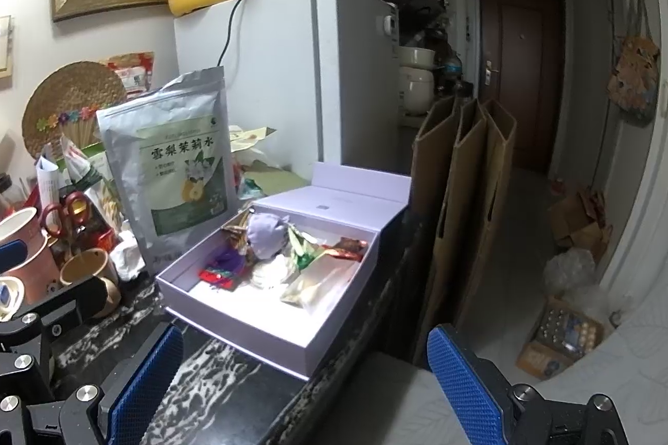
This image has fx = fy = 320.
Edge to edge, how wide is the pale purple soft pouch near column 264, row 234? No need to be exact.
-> 2 in.
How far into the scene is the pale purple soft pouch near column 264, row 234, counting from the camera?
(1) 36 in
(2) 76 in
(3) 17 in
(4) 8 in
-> 3
